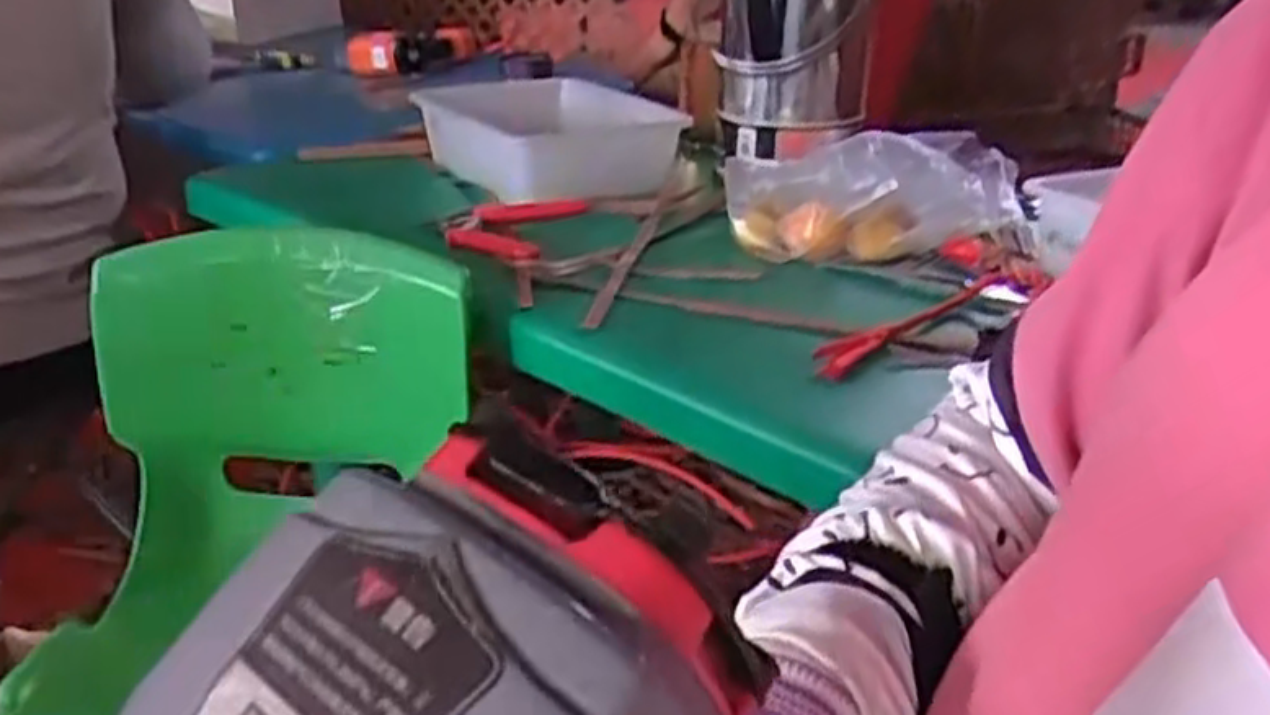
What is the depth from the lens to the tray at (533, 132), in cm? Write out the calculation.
Opposite edges: (425, 135), (690, 123)
Real size across the view ≈ 27.4 cm
Size in the image = sqrt((690 - 425)^2 + (135 - 123)^2) = 265 px
Focal length ≈ 1140 px
Distance = focal length * real size / size in the image = 1140 * 27.4 / 265 = 117.9 cm
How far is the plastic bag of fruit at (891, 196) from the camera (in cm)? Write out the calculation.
Opposite edges: (726, 209), (1017, 176)
Real size across the view ≈ 24.8 cm
Size in the image = sqrt((1017 - 726)^2 + (209 - 176)^2) = 293 px
Distance = focal length * real size / size in the image = 1140 * 24.8 / 293 = 96.5 cm
